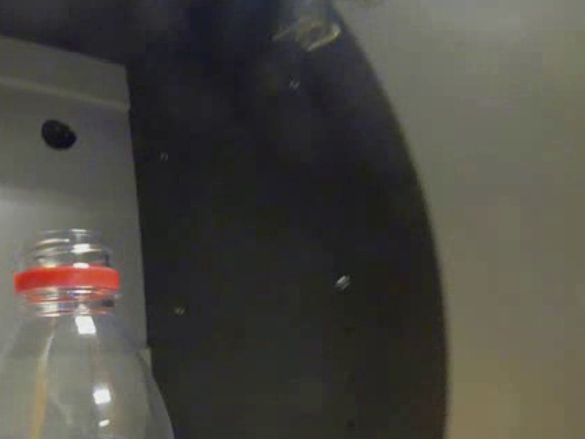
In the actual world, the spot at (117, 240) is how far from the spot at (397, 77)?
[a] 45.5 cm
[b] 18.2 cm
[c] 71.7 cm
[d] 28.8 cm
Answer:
d
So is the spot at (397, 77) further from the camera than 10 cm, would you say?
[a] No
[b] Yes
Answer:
b
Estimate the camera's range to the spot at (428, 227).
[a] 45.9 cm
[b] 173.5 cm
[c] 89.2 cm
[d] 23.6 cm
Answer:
d
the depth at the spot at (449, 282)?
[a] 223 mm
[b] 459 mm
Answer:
a
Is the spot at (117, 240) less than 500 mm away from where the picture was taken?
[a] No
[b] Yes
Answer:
b
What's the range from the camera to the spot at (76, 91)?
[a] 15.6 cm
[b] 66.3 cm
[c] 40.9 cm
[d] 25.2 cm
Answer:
c
